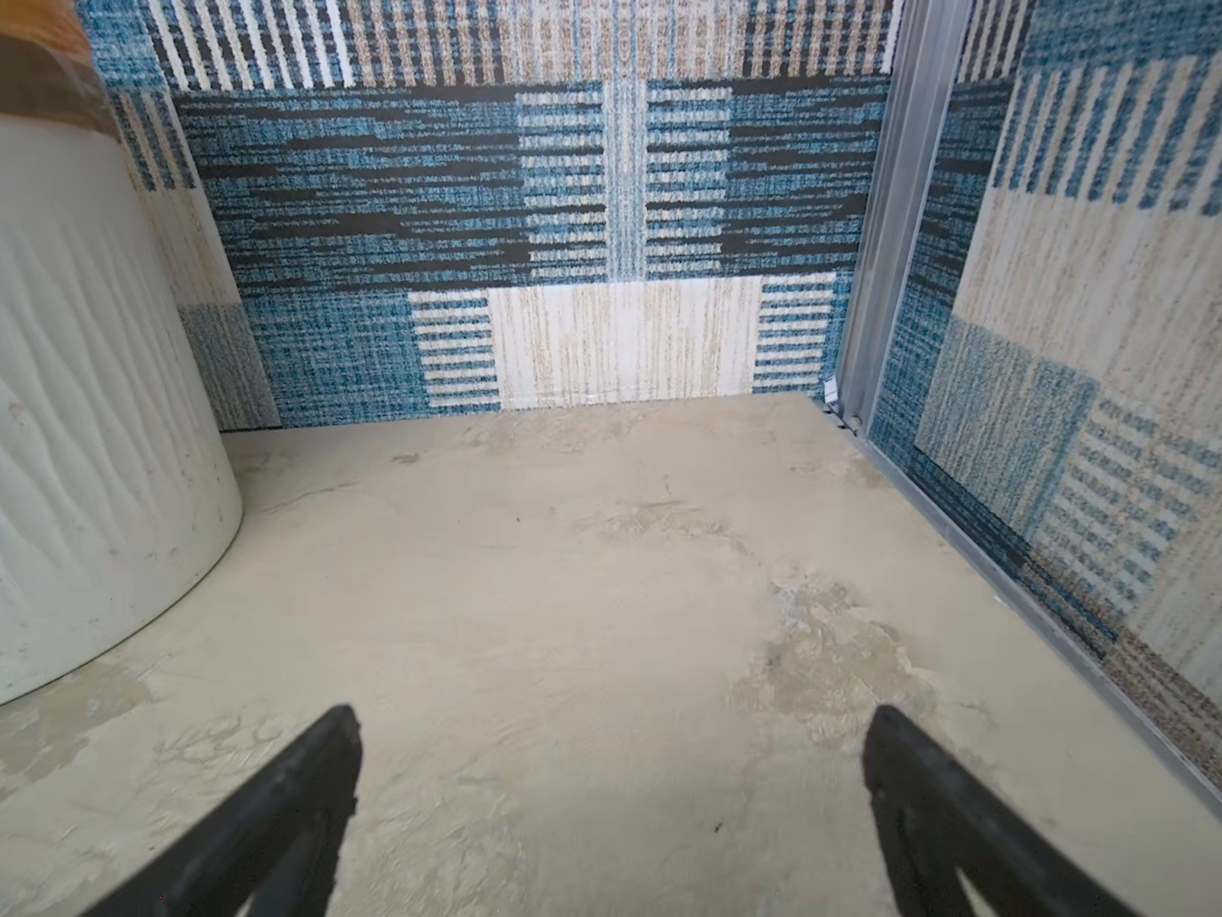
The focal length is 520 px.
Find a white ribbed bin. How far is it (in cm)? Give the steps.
Pixel: (65, 498)
Edge pixels: (65, 126), (65, 672)
Size in the image = 672 - 126 = 546 px
Real size ≈ 23.4 cm
Distance = focal length × real size / size in the image = 520 × 23.4 / 546 = 22.3 cm
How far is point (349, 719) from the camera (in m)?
0.09
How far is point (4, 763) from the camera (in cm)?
22.1
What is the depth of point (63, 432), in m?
0.23
